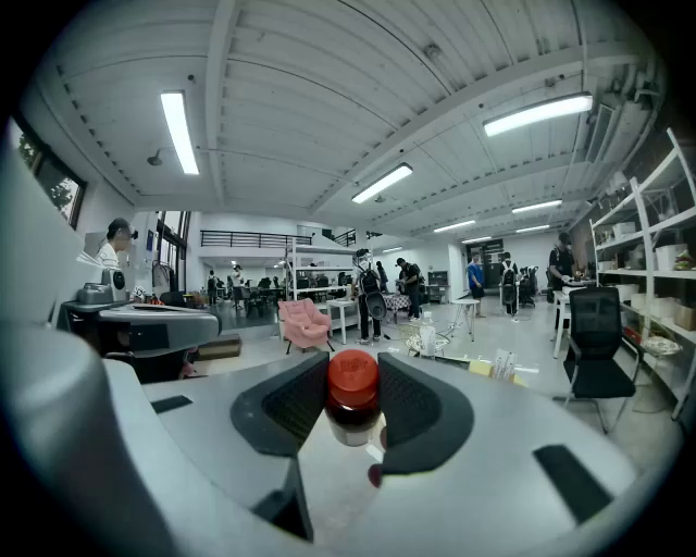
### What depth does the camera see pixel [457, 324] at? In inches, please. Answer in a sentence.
The camera is separated from pixel [457, 324] by 126.8 inches.

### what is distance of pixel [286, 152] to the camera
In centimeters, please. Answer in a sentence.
Seen from the camera, pixel [286, 152] lies at a depth of 194.5 centimeters.

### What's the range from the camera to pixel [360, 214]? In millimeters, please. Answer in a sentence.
Pixel [360, 214] has a depth from the camera of 4499 millimeters.

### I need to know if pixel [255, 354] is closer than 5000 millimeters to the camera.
yes

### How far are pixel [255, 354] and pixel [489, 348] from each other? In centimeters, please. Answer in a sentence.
In the real scene, pixel [255, 354] and pixel [489, 348] are separated by 387.1 centimeters, point to point.

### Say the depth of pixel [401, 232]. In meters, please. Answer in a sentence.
The camera sees pixel [401, 232] at a depth of 5.181 meters.

